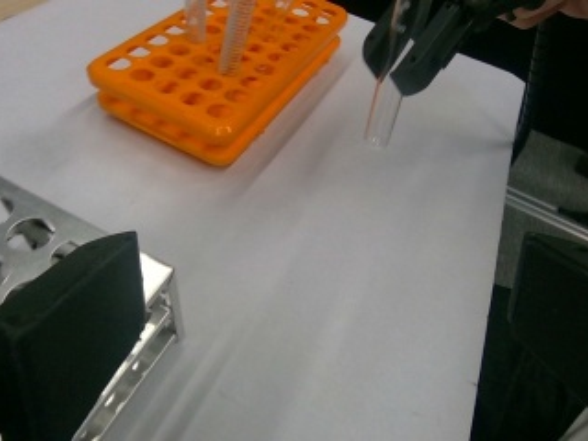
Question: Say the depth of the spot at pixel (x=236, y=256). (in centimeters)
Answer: 26.7

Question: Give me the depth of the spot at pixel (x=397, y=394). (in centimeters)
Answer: 23.1

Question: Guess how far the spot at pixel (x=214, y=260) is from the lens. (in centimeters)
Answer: 26.3

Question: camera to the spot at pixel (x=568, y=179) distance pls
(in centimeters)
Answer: 145.2

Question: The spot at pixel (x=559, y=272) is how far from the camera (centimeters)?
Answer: 7.5

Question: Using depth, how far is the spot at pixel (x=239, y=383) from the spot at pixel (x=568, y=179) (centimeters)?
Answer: 162.5

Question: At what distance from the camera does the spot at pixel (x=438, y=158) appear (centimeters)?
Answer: 36.6

